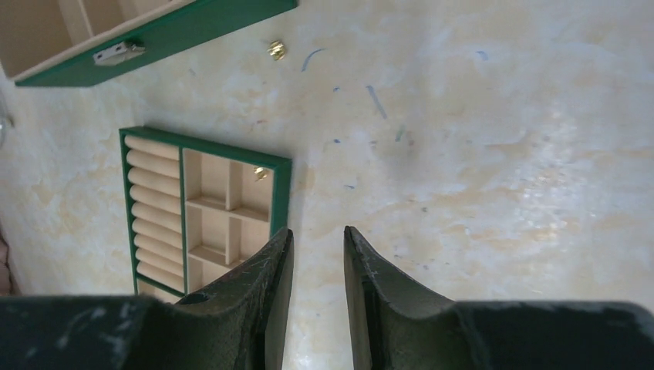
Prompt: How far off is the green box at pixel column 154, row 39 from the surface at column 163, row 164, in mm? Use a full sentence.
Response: The segment joining the surface at column 163, row 164 and the green box at pixel column 154, row 39 has a length of 101 millimeters.

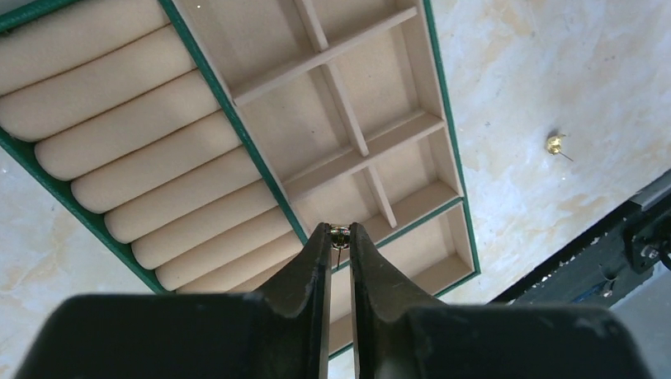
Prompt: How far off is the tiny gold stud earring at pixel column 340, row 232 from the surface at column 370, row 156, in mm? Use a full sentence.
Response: The segment joining the surface at column 370, row 156 and the tiny gold stud earring at pixel column 340, row 232 has a length of 37 millimeters.

